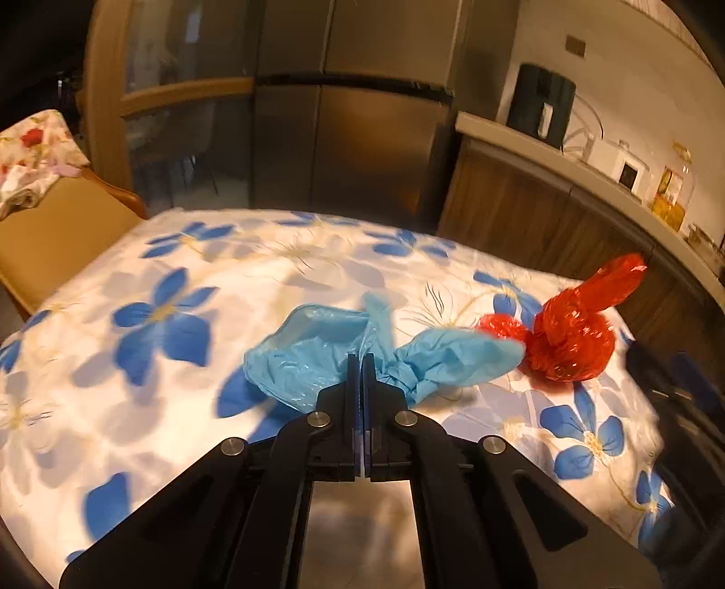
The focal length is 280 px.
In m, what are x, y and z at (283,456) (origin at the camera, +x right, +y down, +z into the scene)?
(-0.020, 0.041, 0.062)

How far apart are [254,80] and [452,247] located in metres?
0.97

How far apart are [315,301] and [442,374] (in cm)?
10.6

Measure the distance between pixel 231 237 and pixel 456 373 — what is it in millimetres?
246

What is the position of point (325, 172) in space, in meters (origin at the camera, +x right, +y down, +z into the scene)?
(-0.103, -0.366, 0.768)

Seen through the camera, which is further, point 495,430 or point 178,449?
point 495,430

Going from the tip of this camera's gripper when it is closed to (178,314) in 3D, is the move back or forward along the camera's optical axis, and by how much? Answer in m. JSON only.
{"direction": "forward", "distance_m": 0.036}

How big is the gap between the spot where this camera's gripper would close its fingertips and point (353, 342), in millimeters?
15

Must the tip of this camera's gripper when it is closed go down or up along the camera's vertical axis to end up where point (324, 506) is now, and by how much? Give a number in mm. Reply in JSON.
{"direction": "down", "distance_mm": 60}

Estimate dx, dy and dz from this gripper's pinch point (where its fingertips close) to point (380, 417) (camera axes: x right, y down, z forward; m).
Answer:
(0.007, 0.004, -0.047)

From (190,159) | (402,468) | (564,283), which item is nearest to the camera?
(402,468)

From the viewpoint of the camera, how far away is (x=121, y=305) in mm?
161

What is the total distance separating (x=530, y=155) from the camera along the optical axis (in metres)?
0.52

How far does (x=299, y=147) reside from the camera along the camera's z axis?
2.540ft

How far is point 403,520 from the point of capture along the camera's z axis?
9.8 centimetres

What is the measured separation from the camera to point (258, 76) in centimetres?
72.2

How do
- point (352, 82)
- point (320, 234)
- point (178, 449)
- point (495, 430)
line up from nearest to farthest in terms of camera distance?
point (178, 449) < point (495, 430) < point (320, 234) < point (352, 82)

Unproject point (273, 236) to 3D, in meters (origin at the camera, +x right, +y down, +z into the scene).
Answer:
(-0.089, -0.061, 0.273)

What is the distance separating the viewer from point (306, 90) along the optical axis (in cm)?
64.6

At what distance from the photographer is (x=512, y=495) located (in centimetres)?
4.5

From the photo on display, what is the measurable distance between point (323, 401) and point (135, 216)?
702 mm

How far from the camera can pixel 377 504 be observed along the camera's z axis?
104 millimetres

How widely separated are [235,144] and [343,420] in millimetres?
1170

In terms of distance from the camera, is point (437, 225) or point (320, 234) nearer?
point (320, 234)

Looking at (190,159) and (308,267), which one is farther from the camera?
(190,159)

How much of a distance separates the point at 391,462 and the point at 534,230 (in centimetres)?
74.5

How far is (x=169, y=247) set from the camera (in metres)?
0.24
